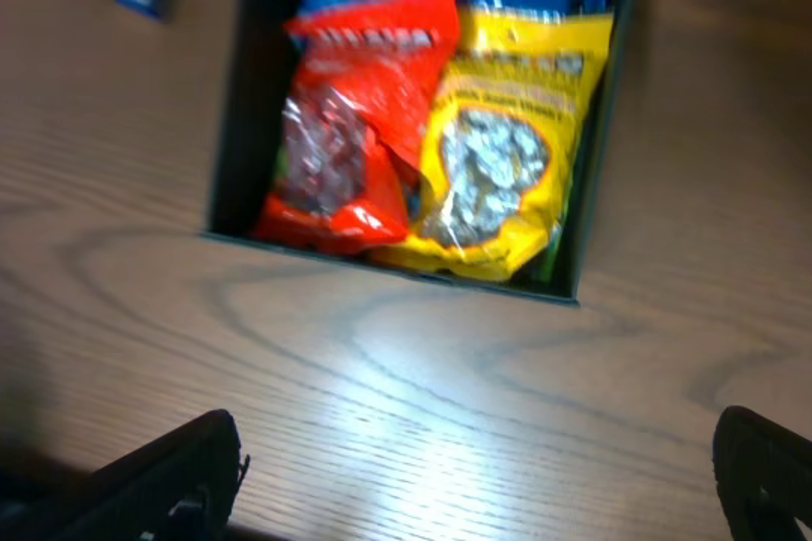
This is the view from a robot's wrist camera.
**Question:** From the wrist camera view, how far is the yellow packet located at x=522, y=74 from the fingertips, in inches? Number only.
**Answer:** 8.3

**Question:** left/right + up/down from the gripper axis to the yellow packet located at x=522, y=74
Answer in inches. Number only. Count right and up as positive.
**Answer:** [1.0, 2.3]

